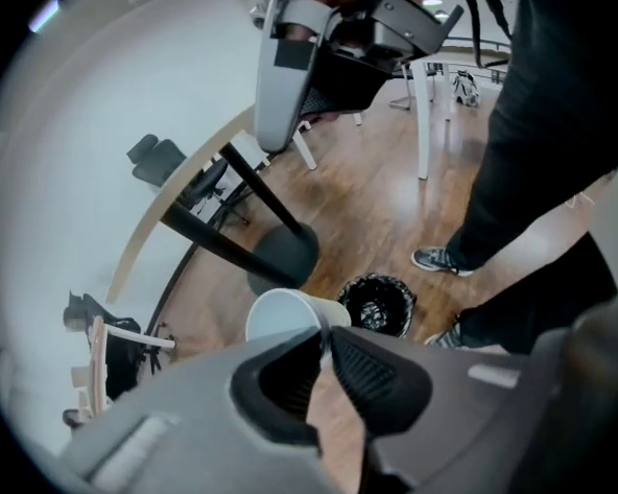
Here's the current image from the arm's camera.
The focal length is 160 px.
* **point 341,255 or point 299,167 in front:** point 341,255
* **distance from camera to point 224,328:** 86.2 centimeters
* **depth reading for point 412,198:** 77.9 centimeters
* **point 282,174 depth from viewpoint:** 157.5 centimeters
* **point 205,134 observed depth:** 121.9 centimeters
